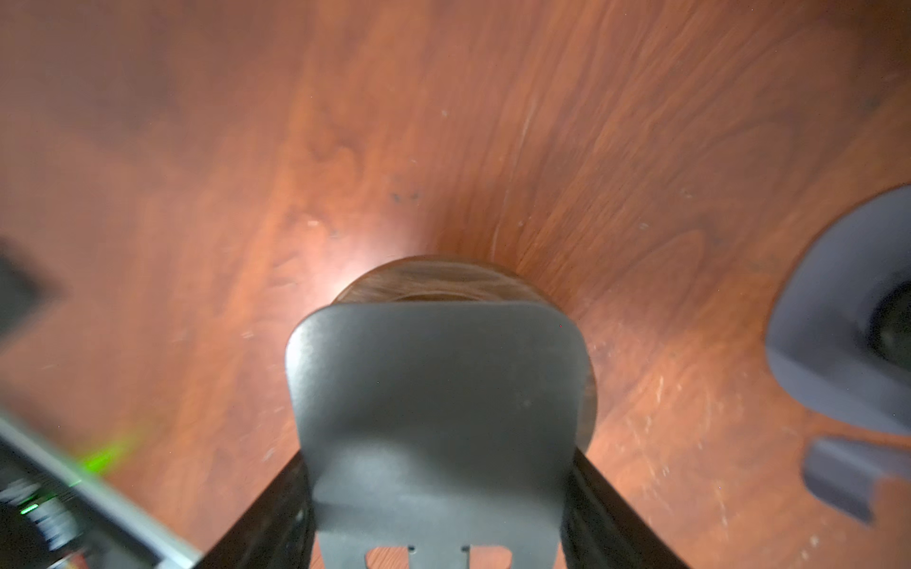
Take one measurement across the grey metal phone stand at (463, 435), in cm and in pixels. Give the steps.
Actual span ≈ 6.4 cm
Opposite edges: (299, 435), (574, 435)
Apparent span = 574 − 299 = 275 px
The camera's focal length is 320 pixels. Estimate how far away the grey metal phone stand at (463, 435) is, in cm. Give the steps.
Distance = focal length × actual span ÷ apparent span = 320 × 6.4 ÷ 275 = 7.4 cm
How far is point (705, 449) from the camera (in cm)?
13.8
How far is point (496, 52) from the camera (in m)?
0.12
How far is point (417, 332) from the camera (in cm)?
6.8
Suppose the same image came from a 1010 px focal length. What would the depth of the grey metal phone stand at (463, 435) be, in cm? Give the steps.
Distance = focal length × actual span ÷ apparent span = 1010 × 6.4 ÷ 275 = 23.5 cm
